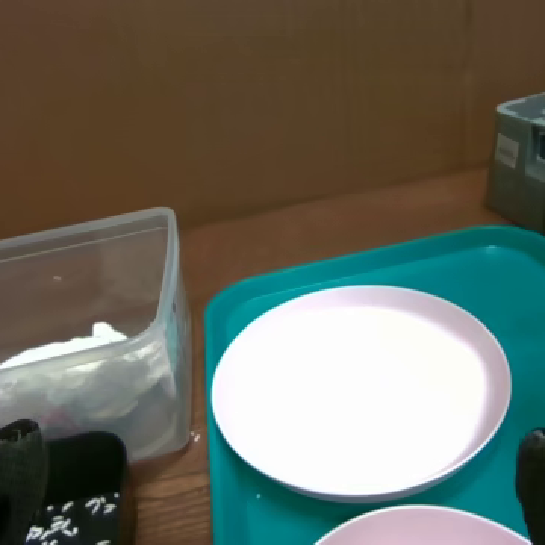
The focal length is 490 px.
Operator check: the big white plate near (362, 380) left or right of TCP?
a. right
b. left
a

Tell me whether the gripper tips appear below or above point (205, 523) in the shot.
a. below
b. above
b

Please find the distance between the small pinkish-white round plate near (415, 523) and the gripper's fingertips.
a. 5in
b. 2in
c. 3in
a

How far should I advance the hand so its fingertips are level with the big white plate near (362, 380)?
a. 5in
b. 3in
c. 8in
c

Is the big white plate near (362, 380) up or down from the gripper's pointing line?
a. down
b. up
a

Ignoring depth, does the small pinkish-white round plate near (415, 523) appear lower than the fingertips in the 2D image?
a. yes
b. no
a

